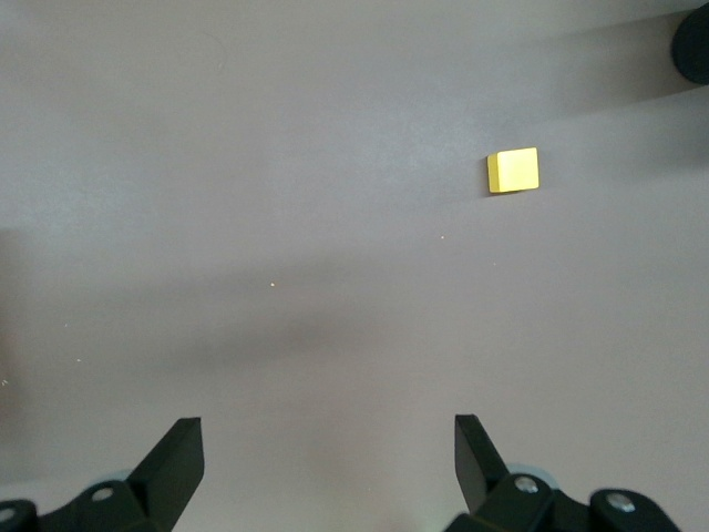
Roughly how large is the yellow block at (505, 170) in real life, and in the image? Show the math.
Actual size ≈ 5.9 cm
Edge pixels: (488, 173), (537, 167)
Apparent size = √((537 - 488)² + (173 - 167)²) = 49 px
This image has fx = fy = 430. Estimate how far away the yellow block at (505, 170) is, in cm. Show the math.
Distance = focal length × actual size / apparent size = 430 × 5.9 / 49 = 51.8 cm
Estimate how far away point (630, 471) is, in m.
0.64
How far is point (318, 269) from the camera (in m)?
0.60
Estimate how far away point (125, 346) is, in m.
0.63
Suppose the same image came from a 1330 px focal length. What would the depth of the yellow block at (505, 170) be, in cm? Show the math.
Distance = focal length × actual size / apparent size = 1330 × 5.9 / 49 = 160.1 cm
